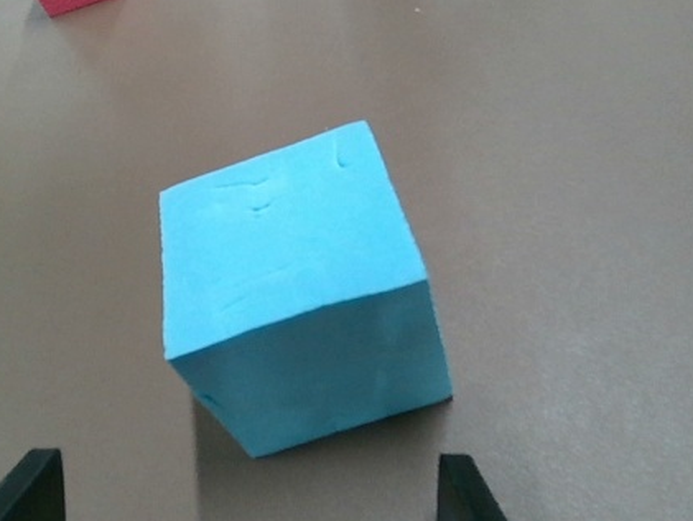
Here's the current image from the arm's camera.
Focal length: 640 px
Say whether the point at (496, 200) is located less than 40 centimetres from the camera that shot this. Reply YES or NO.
YES
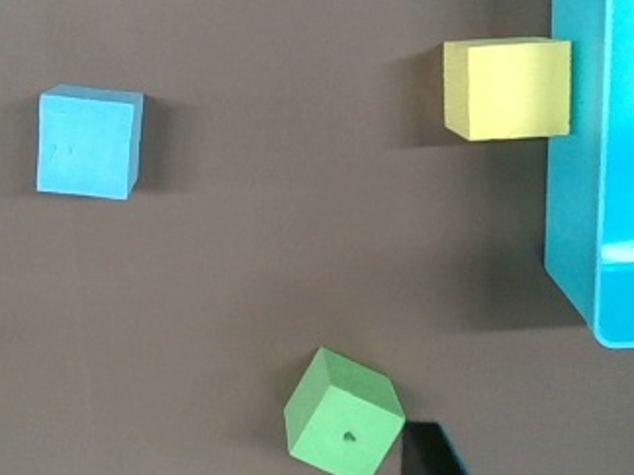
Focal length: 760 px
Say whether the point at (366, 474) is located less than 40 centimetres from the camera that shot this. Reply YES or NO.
NO
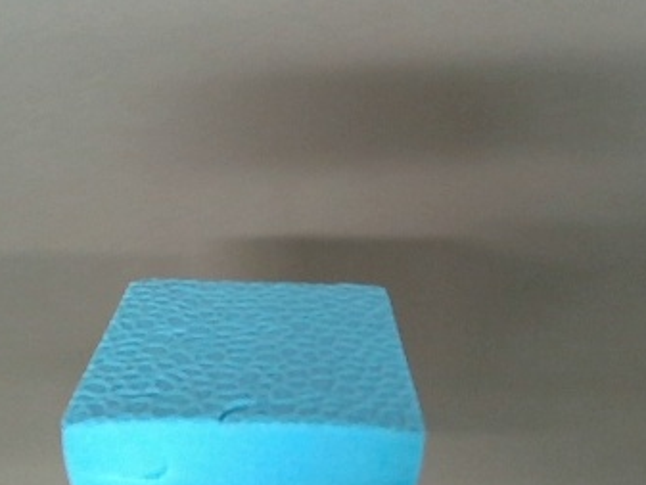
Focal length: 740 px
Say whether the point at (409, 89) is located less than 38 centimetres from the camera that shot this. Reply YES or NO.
YES
